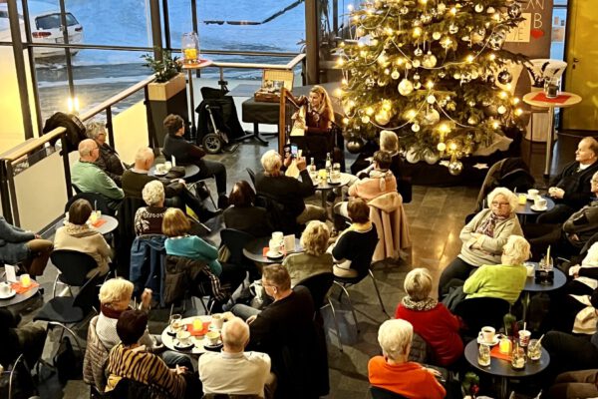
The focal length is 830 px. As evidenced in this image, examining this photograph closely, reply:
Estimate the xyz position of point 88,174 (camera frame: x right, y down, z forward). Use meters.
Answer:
(-2.10, -0.25, 8.28)

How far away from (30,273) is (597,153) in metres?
5.38

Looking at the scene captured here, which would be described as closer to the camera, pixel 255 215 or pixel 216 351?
pixel 216 351

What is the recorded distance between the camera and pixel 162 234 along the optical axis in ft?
22.7

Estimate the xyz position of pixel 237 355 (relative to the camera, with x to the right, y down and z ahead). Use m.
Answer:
(-0.36, 0.90, 4.82)

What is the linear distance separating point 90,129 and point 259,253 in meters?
3.00

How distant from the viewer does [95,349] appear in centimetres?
534

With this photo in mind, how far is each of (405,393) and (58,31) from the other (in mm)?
16127

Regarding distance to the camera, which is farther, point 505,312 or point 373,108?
point 373,108

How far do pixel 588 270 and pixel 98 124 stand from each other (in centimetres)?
526

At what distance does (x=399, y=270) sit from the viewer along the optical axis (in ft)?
26.3

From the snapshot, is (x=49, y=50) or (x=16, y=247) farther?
(x=49, y=50)

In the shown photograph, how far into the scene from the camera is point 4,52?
71.6 feet

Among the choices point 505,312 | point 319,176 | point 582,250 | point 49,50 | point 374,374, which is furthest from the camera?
point 49,50

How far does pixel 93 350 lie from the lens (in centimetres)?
536

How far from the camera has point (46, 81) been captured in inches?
893

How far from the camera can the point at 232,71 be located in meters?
21.2

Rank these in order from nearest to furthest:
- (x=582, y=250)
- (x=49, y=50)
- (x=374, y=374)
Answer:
(x=374, y=374), (x=582, y=250), (x=49, y=50)

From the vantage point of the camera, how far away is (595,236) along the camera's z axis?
674cm

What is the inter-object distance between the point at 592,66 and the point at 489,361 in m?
7.74

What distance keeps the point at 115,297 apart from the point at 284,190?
8.89 ft

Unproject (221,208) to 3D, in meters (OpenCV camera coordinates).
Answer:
(-0.89, 0.11, 9.59)

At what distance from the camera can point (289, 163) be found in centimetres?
888
